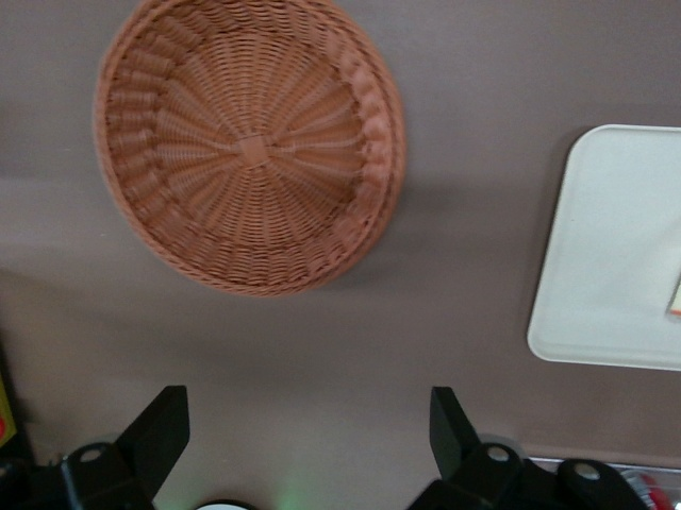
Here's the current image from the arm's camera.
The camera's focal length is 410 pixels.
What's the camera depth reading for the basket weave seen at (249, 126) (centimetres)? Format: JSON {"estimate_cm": 41.5}
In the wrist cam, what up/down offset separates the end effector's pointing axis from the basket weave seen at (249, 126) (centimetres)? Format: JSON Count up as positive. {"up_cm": 14.3}
